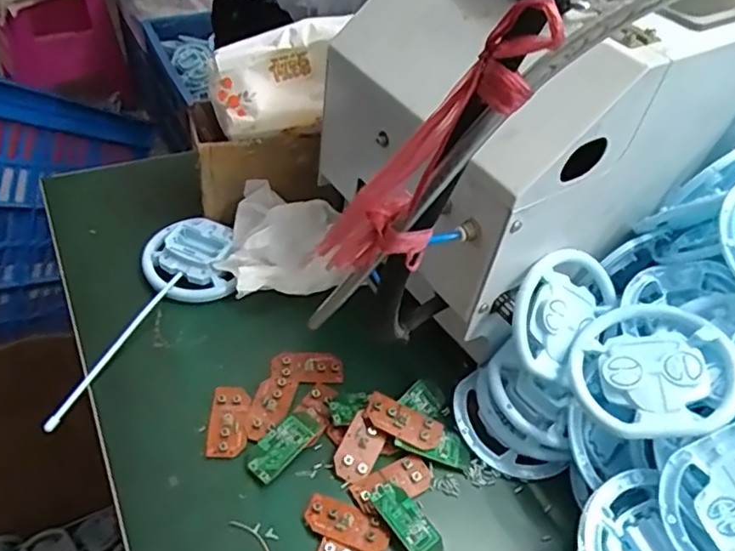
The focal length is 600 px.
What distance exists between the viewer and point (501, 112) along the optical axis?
21.9 cm

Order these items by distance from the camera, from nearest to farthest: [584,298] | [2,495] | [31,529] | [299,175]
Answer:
[584,298] → [299,175] → [2,495] → [31,529]

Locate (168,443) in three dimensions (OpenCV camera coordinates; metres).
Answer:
(-0.150, 0.127, 0.443)

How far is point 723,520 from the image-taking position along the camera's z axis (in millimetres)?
369

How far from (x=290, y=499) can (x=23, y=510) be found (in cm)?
75.6

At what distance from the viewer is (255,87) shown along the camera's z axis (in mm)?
526

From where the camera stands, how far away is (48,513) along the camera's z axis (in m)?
0.98

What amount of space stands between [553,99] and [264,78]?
0.893 feet

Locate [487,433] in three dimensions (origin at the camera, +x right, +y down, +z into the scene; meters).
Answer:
(0.096, 0.127, 0.480)

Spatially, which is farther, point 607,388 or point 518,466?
point 518,466

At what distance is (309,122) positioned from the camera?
1.808 ft

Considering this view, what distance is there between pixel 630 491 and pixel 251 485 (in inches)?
10.25

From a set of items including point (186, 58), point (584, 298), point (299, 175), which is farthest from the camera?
point (186, 58)

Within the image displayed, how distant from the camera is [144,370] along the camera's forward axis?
486 millimetres

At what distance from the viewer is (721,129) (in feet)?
1.57

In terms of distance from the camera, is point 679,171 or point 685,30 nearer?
point 685,30

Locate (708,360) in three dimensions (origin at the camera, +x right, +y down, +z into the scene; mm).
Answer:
(232, 58, 414)

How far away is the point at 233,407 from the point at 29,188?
0.59 metres

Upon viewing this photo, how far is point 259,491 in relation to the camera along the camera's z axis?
0.43 m

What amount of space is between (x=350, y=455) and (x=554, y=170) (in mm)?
249

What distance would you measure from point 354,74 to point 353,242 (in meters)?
0.28

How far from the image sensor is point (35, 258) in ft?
2.90

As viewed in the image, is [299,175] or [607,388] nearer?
[607,388]
